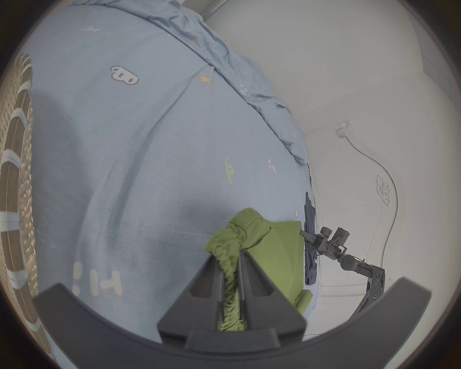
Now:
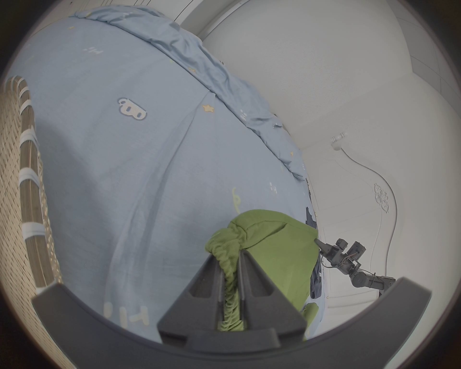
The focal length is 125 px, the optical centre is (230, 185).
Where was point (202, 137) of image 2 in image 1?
[195, 104]
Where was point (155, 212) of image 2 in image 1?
[137, 170]
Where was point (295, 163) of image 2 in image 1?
[297, 146]
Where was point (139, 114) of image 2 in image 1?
[130, 80]
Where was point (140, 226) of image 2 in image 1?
[118, 182]
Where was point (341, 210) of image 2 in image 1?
[341, 199]
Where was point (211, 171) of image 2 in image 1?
[202, 137]
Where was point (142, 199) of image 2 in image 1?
[124, 156]
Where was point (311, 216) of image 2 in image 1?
[310, 201]
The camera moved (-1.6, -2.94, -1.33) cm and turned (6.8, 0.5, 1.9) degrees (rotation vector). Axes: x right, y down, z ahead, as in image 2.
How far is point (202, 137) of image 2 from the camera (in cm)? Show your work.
In image 1: (195, 104)
Lens distortion: too large to triangulate
Depth ≈ 22.9 cm
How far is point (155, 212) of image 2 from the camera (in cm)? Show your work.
In image 1: (137, 170)
Lens distortion: too large to triangulate
Depth ≈ 12.4 cm
